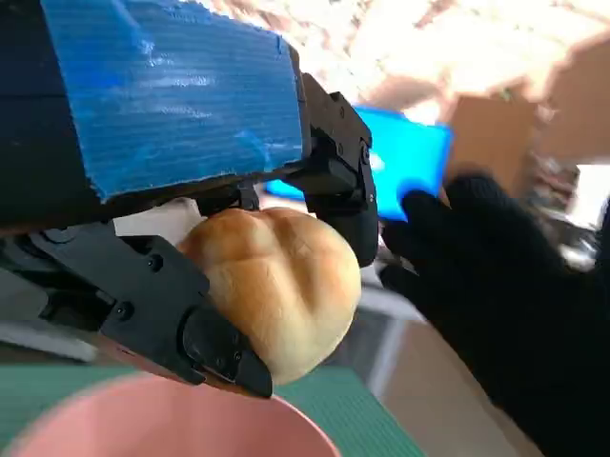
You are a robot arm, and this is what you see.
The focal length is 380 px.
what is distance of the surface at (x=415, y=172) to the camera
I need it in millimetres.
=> 1219
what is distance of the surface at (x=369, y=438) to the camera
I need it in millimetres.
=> 423
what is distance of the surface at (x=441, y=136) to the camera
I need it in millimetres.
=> 1214
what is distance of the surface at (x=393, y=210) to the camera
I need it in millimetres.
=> 1226
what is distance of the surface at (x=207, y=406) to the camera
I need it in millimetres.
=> 299
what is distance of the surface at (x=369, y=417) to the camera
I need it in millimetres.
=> 460
